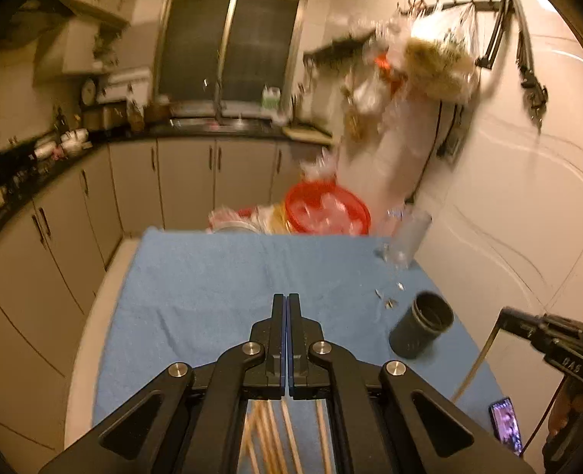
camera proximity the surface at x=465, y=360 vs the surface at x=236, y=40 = surface at x=465, y=360
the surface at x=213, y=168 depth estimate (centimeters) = 132.9
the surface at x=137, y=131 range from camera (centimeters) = 112.6
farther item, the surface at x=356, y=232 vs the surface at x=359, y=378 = surface at x=356, y=232
